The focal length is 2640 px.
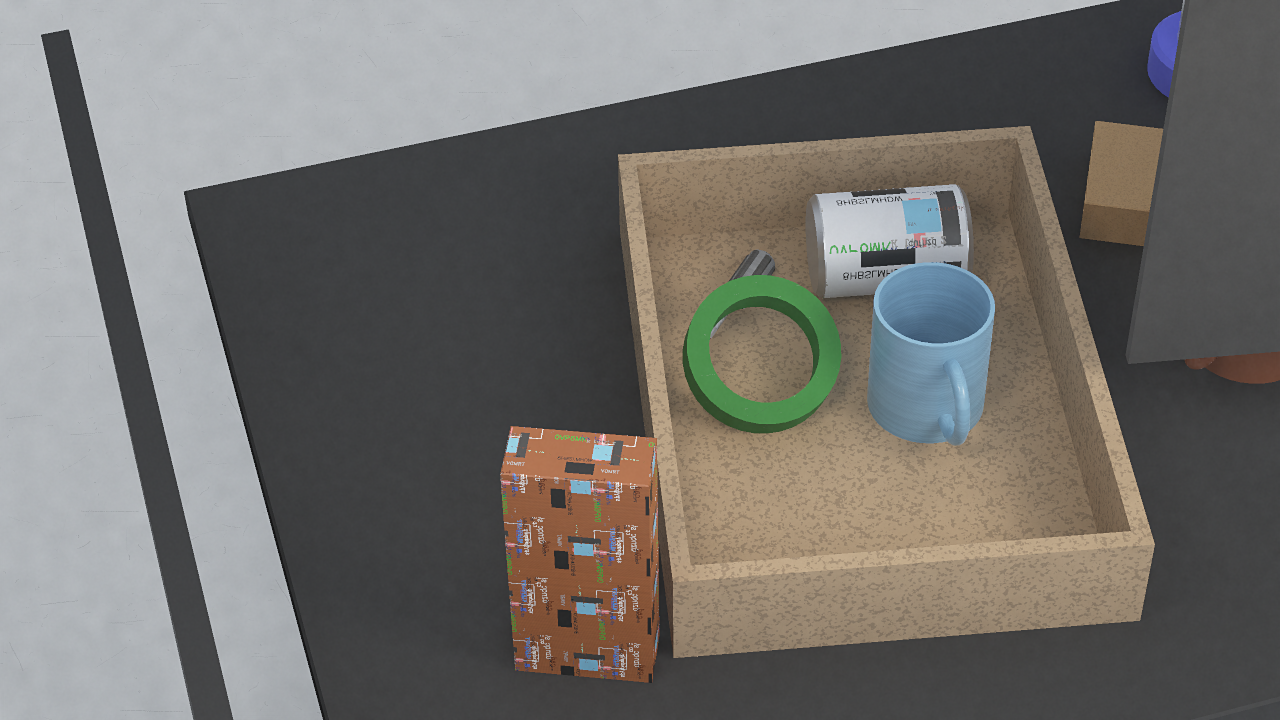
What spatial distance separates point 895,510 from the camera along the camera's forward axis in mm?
1754

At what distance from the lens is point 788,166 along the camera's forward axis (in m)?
1.906

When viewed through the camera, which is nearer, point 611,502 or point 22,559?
point 611,502

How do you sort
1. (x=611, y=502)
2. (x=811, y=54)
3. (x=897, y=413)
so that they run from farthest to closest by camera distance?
(x=811, y=54), (x=897, y=413), (x=611, y=502)

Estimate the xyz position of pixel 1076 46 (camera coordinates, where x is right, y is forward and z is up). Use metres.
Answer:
(0.347, 2.097, 0.249)

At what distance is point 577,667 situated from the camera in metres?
1.657

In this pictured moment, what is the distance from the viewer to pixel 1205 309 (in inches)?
66.19

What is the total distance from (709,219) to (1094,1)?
1803 mm

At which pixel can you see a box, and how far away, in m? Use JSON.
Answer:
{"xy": [582, 552], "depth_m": 1.577}

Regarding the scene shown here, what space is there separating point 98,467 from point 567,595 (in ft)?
5.023

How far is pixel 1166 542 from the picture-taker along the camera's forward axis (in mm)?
1735

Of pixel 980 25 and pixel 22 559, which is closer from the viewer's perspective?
pixel 22 559

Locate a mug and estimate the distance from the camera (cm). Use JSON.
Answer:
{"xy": [924, 373], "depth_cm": 174.9}

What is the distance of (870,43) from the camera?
139.60 inches

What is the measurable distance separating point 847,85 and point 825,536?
0.468 meters

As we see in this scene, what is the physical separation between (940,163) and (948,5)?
172.9cm

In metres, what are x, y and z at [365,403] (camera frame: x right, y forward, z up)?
(-0.191, 1.834, -0.030)

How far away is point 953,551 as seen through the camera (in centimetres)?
163.5

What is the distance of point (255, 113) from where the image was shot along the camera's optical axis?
3461 millimetres
